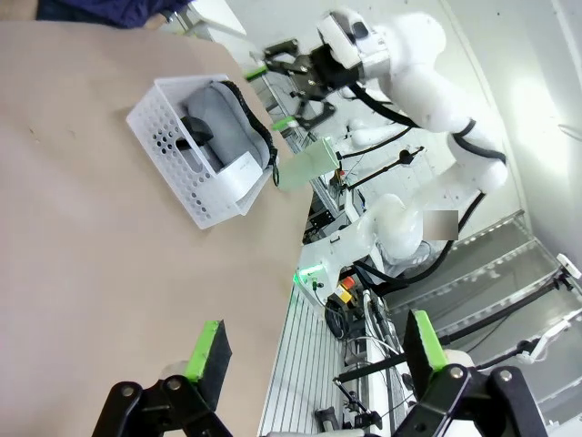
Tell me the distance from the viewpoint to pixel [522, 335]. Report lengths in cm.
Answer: 241 centimetres
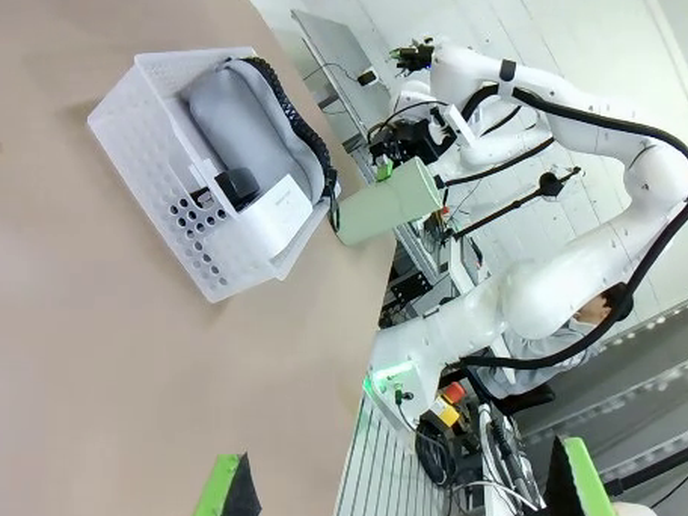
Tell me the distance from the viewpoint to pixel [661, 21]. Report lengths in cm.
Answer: 287 centimetres
